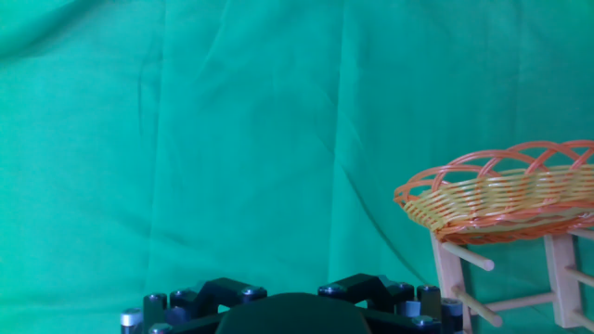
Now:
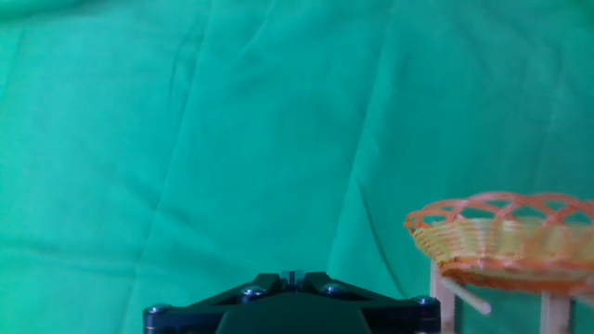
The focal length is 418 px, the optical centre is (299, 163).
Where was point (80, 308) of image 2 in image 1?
out of view
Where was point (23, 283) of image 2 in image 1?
out of view
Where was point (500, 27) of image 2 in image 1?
out of view
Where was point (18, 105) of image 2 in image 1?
out of view
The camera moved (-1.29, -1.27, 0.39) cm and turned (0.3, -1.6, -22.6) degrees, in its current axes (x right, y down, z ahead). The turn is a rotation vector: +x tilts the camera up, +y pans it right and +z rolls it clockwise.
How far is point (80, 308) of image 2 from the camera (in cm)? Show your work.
In image 1: out of view, so can't triangulate
Depth ~ 41.6 cm
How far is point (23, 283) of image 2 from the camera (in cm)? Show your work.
In image 1: out of view, so can't triangulate
Depth ~ 41.7 cm
